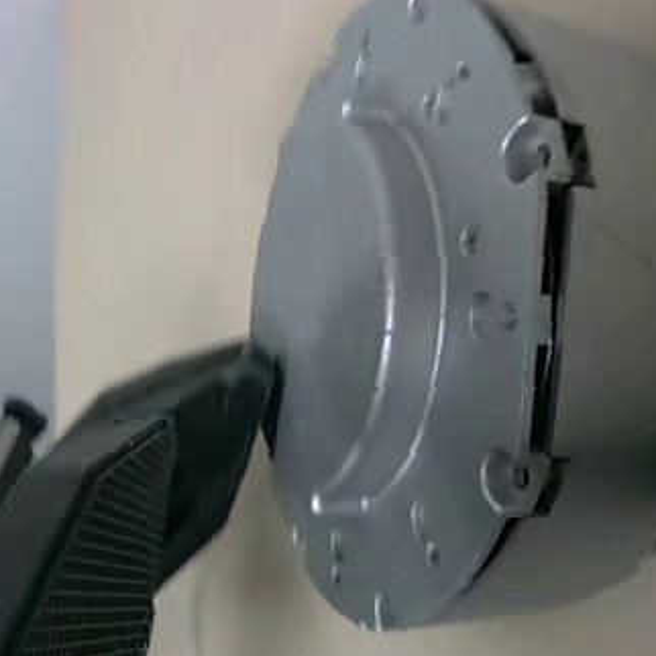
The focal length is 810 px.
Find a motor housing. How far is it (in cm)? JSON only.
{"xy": [628, 355], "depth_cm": 7.9}
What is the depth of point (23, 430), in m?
0.20
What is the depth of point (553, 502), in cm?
8.2
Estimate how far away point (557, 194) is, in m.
0.08
